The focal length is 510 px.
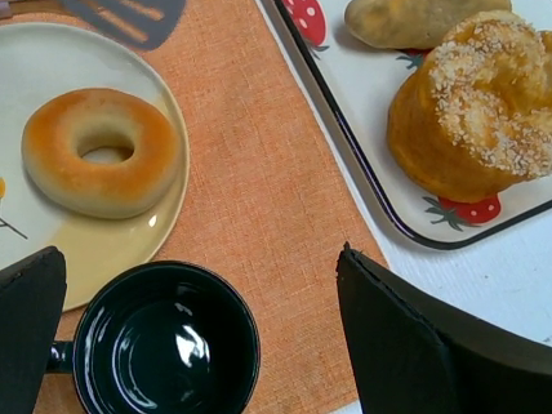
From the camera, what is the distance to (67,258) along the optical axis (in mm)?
308

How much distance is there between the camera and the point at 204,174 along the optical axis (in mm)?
347

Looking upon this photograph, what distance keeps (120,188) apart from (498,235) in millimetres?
276

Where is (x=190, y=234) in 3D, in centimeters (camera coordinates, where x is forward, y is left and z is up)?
(33.5, 5.8, -1.8)

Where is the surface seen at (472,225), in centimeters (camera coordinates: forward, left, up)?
(38.1, -14.1, -1.3)

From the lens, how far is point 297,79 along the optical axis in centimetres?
39.7

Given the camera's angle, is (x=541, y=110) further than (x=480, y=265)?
No

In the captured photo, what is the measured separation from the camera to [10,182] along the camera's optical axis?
12.41 inches

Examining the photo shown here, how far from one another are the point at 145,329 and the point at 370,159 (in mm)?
204

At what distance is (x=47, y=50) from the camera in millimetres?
348

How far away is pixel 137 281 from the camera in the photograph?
0.252m

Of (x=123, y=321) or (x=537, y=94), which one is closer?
(x=123, y=321)

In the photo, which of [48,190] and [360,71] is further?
[360,71]

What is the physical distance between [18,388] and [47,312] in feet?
0.076

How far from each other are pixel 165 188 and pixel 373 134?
0.168m

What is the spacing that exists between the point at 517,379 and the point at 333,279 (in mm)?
272

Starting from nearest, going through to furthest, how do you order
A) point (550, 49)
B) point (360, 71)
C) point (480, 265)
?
point (550, 49) < point (480, 265) < point (360, 71)

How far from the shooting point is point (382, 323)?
112 millimetres

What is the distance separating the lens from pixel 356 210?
34.7 centimetres

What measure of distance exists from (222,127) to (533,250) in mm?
247

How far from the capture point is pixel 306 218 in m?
0.344

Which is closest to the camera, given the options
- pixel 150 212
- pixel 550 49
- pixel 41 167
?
pixel 41 167

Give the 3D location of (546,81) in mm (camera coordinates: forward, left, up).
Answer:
(350, -177, 82)
